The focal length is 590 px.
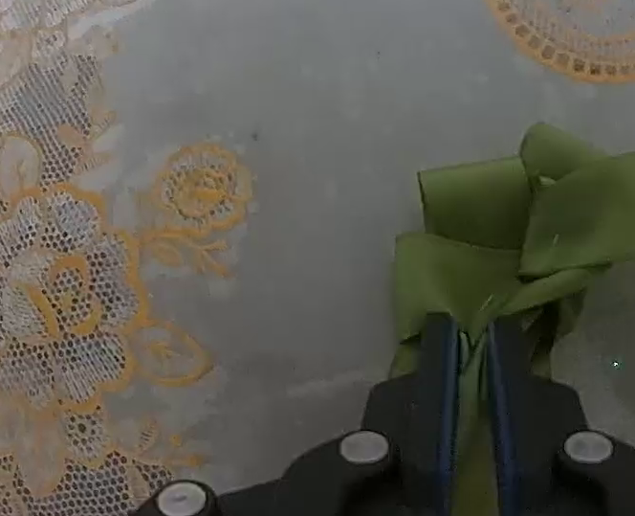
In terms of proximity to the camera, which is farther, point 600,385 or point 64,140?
point 64,140

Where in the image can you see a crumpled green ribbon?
(583,197)

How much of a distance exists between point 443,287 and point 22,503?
12.5 cm

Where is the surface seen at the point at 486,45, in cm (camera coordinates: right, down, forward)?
(4.9, -6.3, 16.1)

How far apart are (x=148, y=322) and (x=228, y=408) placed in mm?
29

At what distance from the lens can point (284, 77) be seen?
0.534ft

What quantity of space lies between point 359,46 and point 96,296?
0.102 meters

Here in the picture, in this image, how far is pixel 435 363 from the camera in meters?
0.102

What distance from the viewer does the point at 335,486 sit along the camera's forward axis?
0.077 m

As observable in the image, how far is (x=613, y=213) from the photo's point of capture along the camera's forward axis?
0.382 ft

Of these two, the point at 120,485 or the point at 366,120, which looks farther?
the point at 366,120

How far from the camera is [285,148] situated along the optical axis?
15.6cm

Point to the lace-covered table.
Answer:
[200,5]

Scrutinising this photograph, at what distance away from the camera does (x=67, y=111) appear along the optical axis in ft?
0.543

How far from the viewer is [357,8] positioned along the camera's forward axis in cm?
16.8

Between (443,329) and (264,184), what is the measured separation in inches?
2.57

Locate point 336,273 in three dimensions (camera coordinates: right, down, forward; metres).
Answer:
(0.005, 0.004, 0.145)

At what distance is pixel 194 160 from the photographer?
0.514 ft

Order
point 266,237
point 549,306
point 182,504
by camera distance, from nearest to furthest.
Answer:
point 182,504
point 549,306
point 266,237
